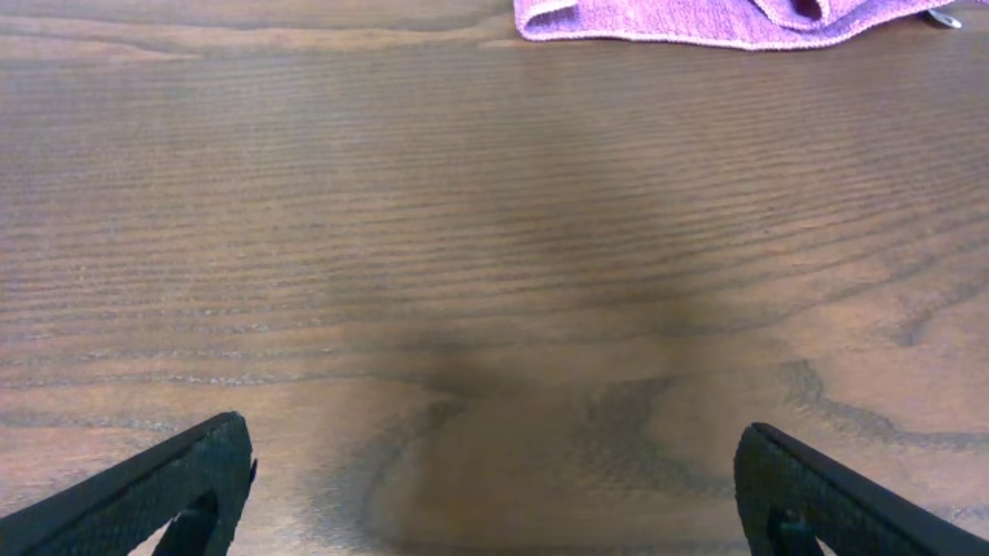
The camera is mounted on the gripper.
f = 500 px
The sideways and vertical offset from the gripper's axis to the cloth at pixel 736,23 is 13 cm right and 8 cm up.
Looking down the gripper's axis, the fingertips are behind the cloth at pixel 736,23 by 23 cm.
